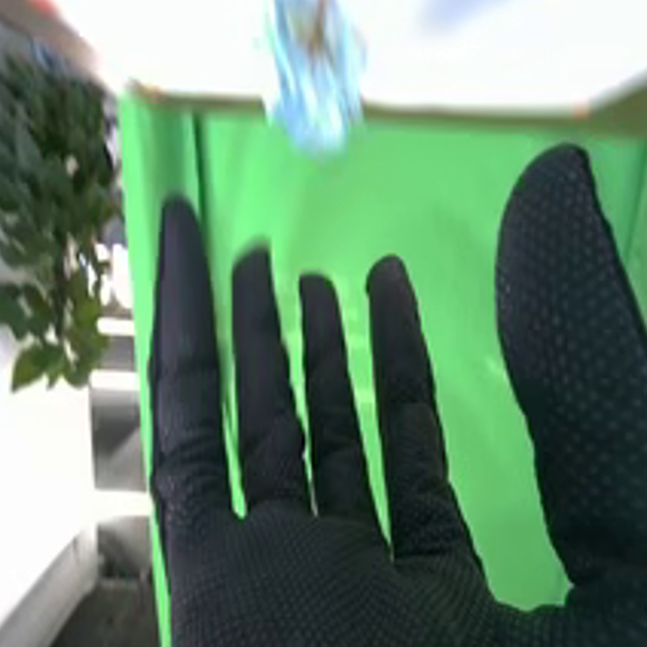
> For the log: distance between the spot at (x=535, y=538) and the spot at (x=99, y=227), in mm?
roughly 2862 millimeters
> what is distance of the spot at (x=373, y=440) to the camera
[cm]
roughly 118.0 centimeters
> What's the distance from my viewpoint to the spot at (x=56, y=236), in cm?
roughly 234.9 centimeters
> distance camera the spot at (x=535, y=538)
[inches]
roughly 48.9 inches
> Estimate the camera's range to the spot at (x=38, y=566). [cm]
roughly 273.4 centimeters
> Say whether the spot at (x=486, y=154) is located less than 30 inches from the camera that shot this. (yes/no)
no
